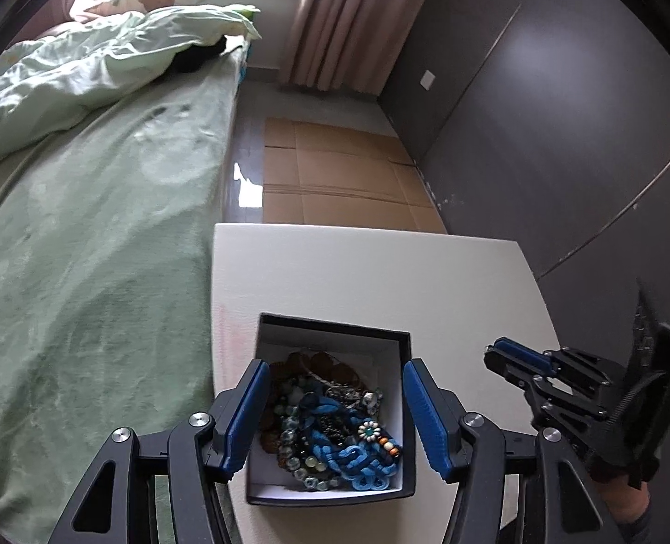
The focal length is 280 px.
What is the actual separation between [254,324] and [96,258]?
0.559 ft

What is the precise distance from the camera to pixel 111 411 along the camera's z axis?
0.474 feet

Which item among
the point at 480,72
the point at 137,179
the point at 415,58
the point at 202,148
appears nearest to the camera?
the point at 137,179

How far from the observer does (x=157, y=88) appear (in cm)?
36.7

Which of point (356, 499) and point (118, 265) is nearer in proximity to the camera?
point (356, 499)

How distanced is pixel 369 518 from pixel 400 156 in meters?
1.342

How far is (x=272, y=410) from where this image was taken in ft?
0.558

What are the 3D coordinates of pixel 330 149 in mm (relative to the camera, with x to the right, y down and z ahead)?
(-19, -517, 1117)

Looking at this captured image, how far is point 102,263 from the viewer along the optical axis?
0.196m

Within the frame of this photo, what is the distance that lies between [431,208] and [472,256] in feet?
2.672

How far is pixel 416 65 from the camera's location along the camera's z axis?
1117mm

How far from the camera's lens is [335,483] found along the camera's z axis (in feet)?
0.500

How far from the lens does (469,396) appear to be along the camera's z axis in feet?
0.790

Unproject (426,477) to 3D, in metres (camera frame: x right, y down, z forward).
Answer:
(0.079, 0.176, 0.188)

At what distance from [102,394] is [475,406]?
33.7 centimetres

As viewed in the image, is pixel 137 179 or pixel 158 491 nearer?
pixel 158 491

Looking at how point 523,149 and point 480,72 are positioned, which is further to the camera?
point 480,72

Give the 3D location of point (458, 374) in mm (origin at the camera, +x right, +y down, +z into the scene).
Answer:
(123, 101, 250)

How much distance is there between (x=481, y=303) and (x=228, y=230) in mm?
292

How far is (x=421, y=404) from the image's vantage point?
0.279 feet

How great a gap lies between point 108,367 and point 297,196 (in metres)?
0.832

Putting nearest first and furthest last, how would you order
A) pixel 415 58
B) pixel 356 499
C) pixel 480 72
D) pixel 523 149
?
1. pixel 356 499
2. pixel 523 149
3. pixel 480 72
4. pixel 415 58

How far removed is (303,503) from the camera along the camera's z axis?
0.114 meters
